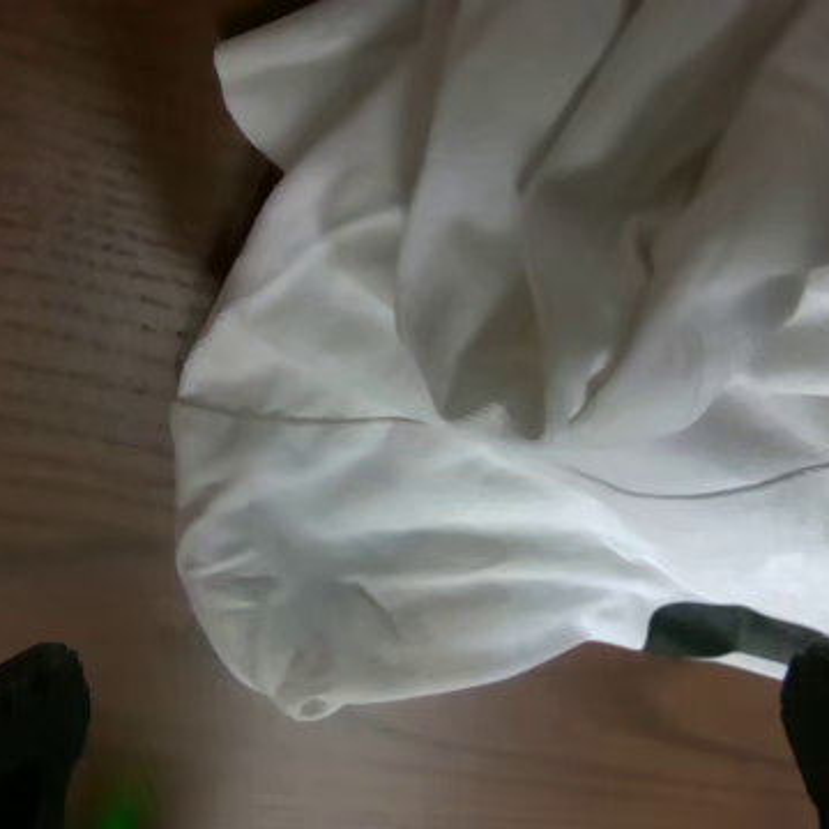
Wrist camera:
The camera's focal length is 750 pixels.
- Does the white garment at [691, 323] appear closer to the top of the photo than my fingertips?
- Yes.
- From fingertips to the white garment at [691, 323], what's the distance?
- Something like 5.4 centimetres.
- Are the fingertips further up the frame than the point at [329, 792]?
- Yes.
